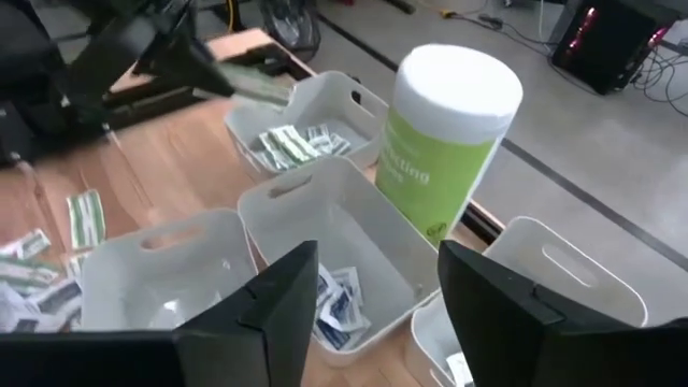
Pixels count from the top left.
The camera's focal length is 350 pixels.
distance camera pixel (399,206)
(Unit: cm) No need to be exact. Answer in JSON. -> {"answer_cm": 36}
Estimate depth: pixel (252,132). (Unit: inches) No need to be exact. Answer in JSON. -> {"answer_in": 19}
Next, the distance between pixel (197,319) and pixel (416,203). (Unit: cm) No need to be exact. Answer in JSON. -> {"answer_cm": 30}
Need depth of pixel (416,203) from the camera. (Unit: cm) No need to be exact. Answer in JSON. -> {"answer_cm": 34}
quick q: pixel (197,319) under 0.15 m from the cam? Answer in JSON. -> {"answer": true}
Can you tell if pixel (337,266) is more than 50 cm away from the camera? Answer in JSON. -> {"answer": false}
